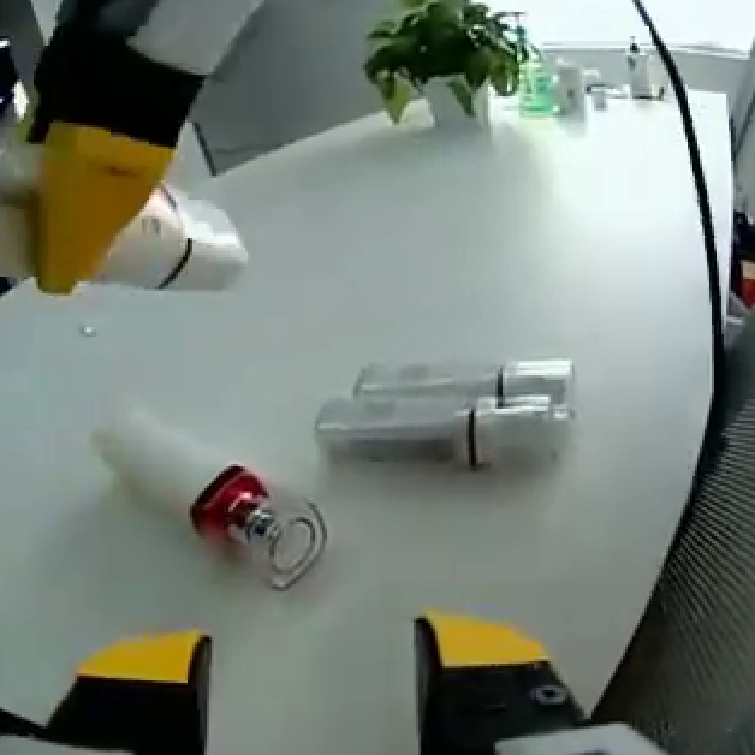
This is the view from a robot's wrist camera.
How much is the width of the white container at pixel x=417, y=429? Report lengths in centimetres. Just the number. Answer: 3.1
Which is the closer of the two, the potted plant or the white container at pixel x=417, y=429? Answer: white container
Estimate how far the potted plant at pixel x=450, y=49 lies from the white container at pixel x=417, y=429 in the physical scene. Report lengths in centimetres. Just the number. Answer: 96.8
